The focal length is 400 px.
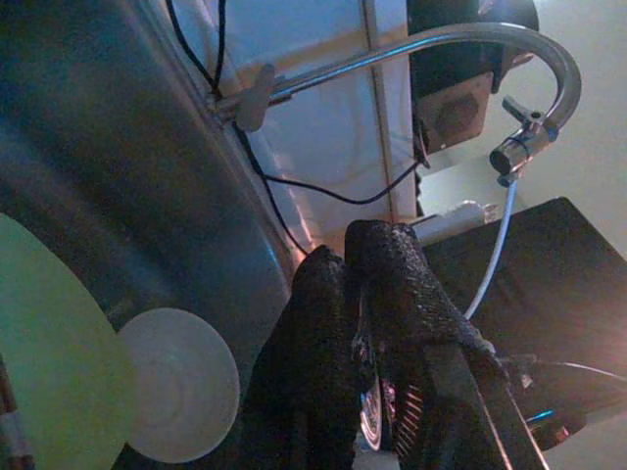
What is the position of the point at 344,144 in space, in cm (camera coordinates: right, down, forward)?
(4.3, -13.4, 58.4)

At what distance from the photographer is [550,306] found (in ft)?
1.846

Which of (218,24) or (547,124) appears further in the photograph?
(218,24)

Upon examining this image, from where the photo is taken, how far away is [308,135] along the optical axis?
1.828ft

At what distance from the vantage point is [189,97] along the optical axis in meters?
0.372

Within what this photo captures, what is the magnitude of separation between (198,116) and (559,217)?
0.565 meters

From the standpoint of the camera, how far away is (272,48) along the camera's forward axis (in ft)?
1.395

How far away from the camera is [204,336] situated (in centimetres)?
46.4

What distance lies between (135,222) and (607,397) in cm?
61.6

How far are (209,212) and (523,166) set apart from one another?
1.091ft

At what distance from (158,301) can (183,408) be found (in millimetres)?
126

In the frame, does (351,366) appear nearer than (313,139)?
Yes

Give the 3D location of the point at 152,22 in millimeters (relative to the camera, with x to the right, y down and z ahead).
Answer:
(-132, -173, 318)

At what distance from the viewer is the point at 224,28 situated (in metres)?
0.390

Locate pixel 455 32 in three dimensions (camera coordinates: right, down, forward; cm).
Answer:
(13.8, -20.0, 38.5)

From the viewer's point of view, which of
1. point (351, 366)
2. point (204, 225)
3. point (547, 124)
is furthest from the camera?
point (204, 225)

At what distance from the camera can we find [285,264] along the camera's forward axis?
560 mm

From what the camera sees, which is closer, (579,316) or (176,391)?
(176,391)

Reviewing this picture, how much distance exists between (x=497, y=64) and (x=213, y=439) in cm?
64.0

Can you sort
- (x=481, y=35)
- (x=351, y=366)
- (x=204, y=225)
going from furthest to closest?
1. (x=204, y=225)
2. (x=481, y=35)
3. (x=351, y=366)

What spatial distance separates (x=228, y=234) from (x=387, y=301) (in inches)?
17.48

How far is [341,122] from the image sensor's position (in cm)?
54.7

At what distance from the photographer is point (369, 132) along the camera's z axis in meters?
0.570
